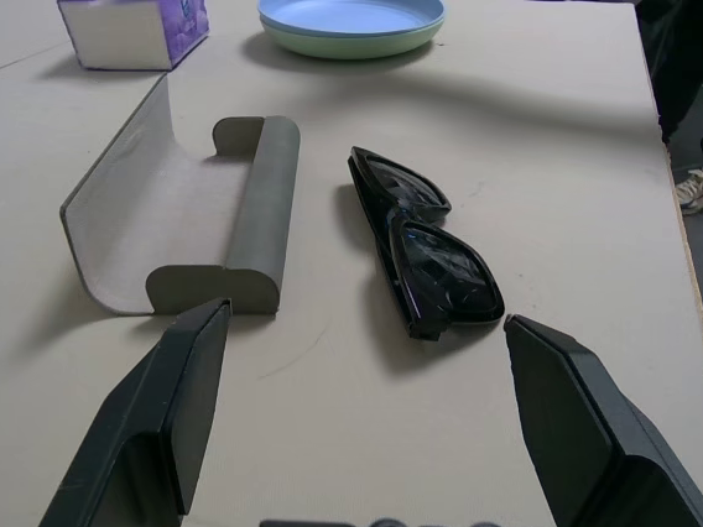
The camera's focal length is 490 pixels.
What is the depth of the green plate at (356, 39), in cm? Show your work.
Actual span ~ 15.2 cm
Opposite edges: (275, 41), (431, 39)
Apparent span = sqrt((431 - 275)**2 + (41 - 39)**2) = 156 px
Distance = focal length * actual span / apparent span = 490 * 15.2 / 156 = 47.7 cm
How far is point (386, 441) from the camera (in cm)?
17.9
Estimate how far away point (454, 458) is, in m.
0.174
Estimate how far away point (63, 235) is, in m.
0.268
